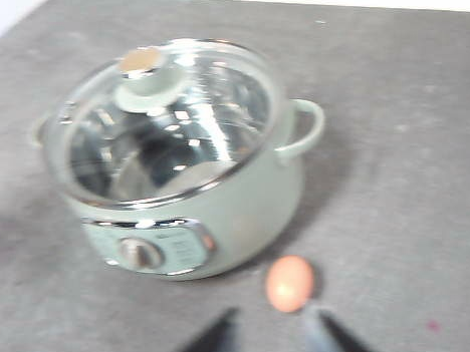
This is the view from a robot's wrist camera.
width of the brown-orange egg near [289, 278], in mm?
45mm.

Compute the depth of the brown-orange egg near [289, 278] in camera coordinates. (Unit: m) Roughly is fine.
0.42m.

